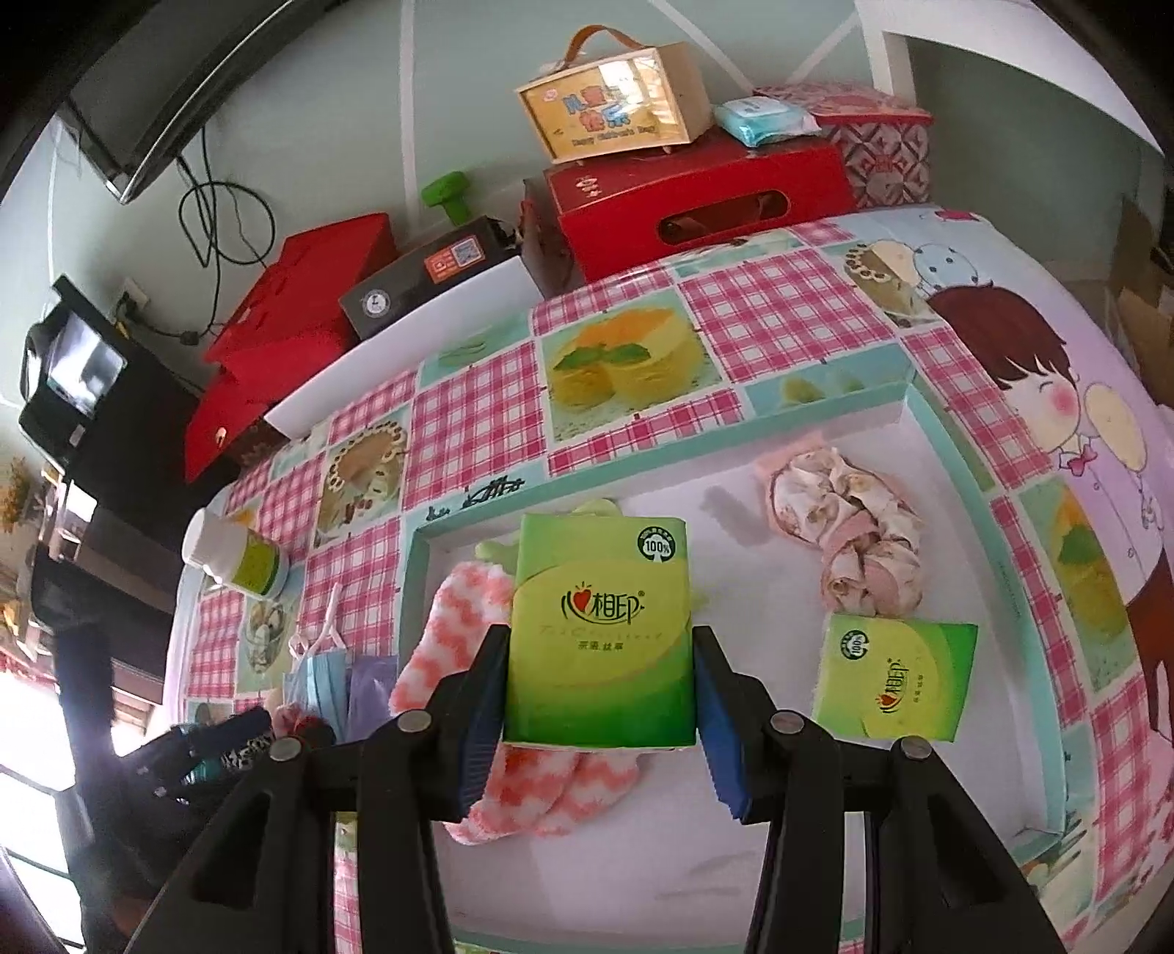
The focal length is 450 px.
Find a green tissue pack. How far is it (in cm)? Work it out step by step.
Pixel: (601, 643)
Edge pixels: (511, 630), (689, 634)
Apparent size = sqrt((689 - 511)^2 + (634 - 630)^2) = 178 px
Actual size ≈ 4.4 cm
Distance = focal length * actual size / apparent size = 450 * 4.4 / 178 = 11.1 cm
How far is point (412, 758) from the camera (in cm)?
6.6
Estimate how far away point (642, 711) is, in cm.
9.9
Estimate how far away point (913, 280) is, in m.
0.24
